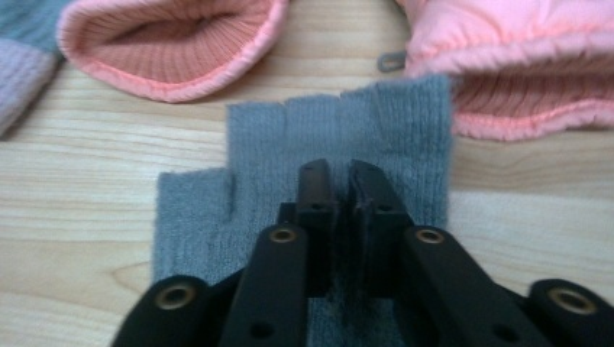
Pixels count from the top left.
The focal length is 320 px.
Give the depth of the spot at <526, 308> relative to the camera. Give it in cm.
Looks like 5.5 cm.
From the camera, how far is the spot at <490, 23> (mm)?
About 90 mm from the camera.
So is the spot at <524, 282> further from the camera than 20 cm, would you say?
No.
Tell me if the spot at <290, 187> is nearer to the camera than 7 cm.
No.
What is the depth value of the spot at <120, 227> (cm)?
12.9 cm, roughly.
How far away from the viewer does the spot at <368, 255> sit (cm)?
Approximately 7.3 cm.
